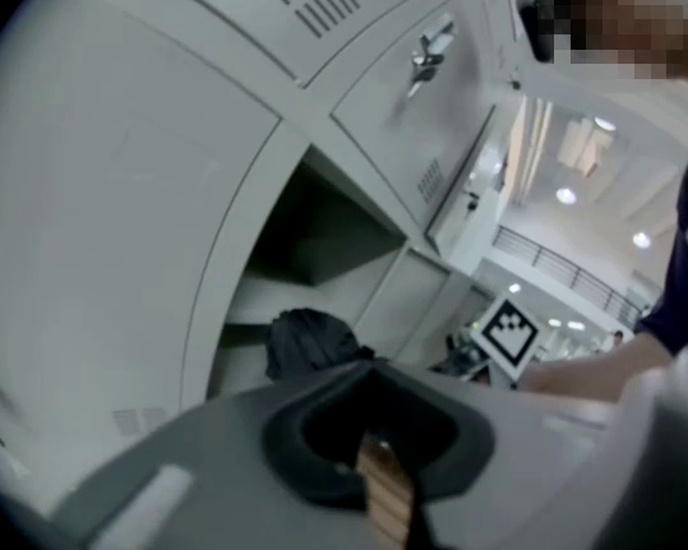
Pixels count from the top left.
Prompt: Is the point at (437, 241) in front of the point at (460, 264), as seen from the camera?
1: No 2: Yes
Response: 2: Yes

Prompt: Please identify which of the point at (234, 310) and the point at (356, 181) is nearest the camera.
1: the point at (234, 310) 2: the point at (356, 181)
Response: 2: the point at (356, 181)

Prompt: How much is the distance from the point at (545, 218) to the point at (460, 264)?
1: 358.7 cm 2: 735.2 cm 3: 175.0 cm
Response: 2: 735.2 cm

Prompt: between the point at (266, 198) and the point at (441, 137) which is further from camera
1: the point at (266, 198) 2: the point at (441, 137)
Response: 2: the point at (441, 137)

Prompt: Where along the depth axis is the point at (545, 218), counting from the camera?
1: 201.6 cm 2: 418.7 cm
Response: 2: 418.7 cm

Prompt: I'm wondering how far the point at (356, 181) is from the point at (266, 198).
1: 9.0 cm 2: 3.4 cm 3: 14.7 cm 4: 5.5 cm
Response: 1: 9.0 cm

